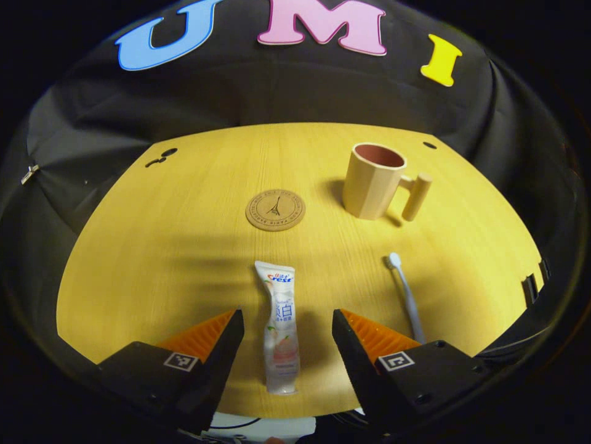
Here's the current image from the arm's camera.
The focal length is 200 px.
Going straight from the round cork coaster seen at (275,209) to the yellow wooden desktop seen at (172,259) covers 18.2 centimeters.
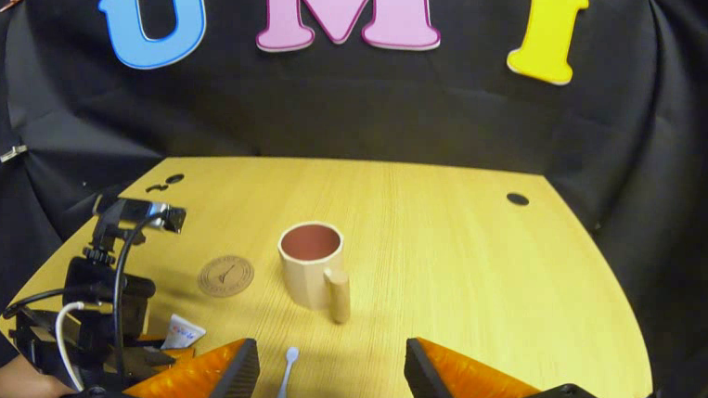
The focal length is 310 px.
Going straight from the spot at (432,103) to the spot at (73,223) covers 120.3 centimeters.
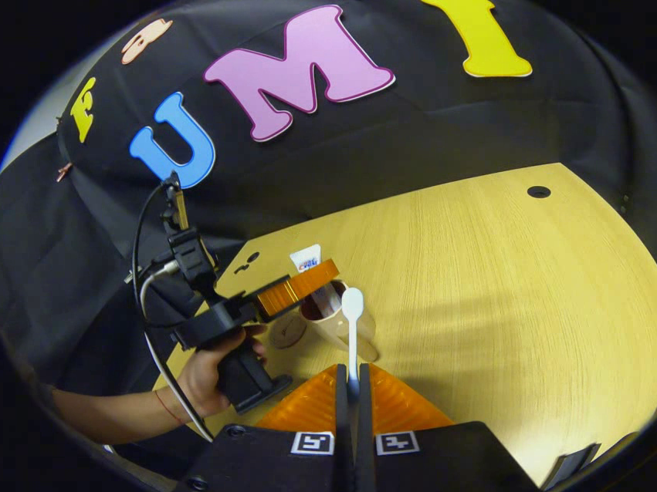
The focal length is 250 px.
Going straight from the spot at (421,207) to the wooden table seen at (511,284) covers 32.3 centimeters.
